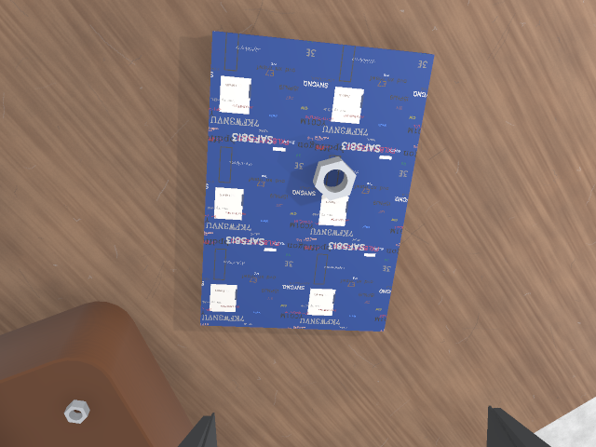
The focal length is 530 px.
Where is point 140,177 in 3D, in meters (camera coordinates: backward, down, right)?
(-0.379, -0.033, -0.113)

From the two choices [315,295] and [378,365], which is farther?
[378,365]

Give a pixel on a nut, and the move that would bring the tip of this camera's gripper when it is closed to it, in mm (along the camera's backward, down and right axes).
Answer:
[338, 189], offset (-224, -83, 14)

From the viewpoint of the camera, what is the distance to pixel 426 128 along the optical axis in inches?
15.23

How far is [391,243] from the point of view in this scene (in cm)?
40.2

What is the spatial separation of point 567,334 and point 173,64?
1.306 ft

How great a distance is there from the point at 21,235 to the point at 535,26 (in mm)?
396

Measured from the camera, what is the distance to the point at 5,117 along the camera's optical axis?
35.6 cm

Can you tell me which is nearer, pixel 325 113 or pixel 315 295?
pixel 325 113

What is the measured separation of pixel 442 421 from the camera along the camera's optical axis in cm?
48.8

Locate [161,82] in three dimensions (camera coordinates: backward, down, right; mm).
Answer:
(-357, -95, -92)

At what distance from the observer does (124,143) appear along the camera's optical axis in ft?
1.21

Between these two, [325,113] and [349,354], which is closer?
[325,113]

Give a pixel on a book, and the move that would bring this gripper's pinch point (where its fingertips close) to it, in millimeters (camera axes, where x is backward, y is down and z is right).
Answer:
[274,196], offset (-230, -78, -32)

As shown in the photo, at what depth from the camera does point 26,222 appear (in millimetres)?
383

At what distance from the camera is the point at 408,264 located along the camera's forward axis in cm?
42.6

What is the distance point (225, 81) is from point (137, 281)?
169 millimetres

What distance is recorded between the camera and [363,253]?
1.320 ft

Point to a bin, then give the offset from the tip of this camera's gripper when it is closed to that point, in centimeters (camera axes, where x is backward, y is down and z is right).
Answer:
(51,388), offset (-28.2, 7.6, -21.6)

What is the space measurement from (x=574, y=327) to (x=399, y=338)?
158mm
